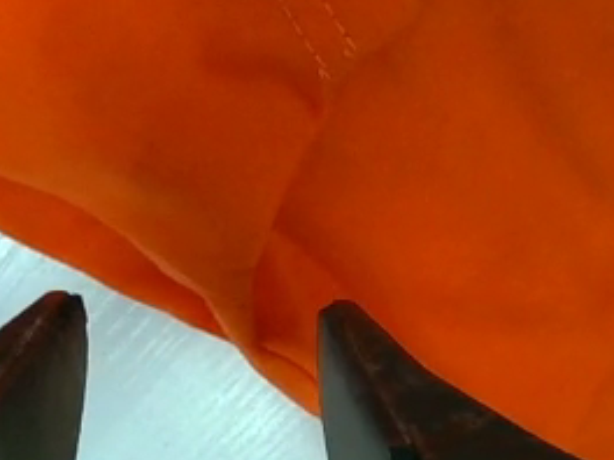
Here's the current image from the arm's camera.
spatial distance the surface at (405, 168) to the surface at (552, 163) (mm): 30
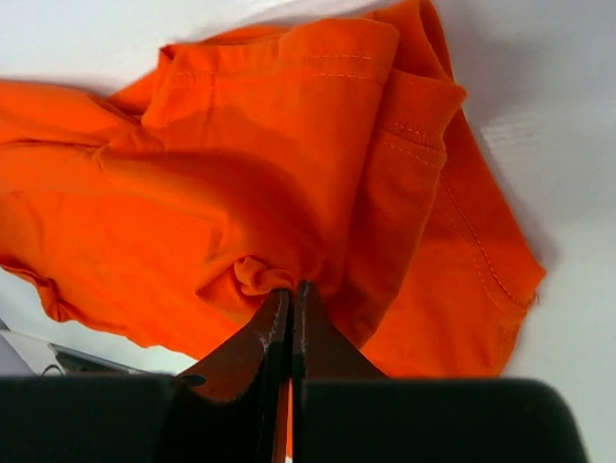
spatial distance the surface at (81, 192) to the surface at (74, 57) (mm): 108
